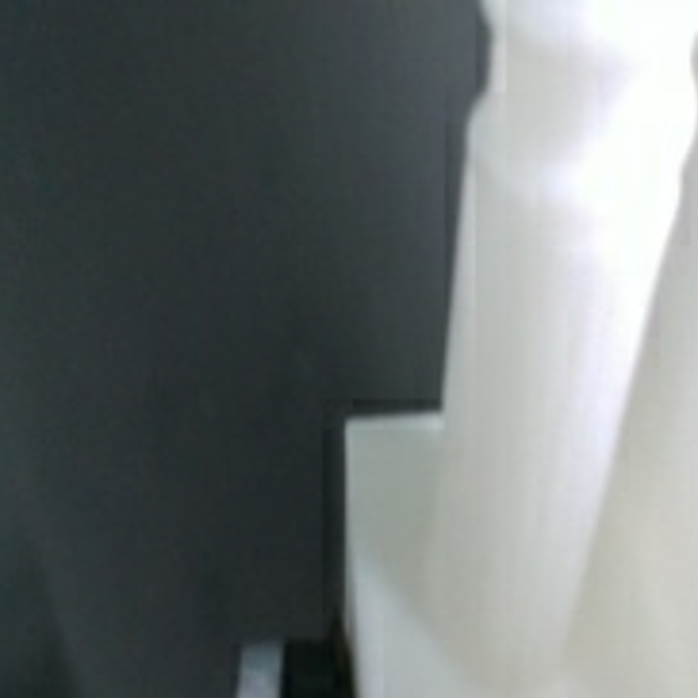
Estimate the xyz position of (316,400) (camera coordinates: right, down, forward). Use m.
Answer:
(-0.009, 0.008, 0.171)

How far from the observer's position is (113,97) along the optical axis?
161 mm

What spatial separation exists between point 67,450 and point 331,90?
92mm

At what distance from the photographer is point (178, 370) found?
16.7 cm

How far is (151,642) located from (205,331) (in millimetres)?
53

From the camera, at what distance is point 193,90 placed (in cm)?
16.3

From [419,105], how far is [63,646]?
0.132m

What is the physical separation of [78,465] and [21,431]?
1.6cm

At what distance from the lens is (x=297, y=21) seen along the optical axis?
6.44 inches

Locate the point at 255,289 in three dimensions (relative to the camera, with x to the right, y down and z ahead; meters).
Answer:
(-0.026, -0.009, 0.168)

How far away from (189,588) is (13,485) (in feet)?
0.168

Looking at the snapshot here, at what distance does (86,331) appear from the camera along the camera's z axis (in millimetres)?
165

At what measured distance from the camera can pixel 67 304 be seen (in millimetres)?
164

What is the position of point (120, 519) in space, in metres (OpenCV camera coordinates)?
(-0.064, 0.027, 0.169)

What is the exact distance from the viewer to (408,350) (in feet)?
0.565

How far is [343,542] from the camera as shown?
0.174m

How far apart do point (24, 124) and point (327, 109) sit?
0.266 feet

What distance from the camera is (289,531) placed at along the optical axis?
0.566ft
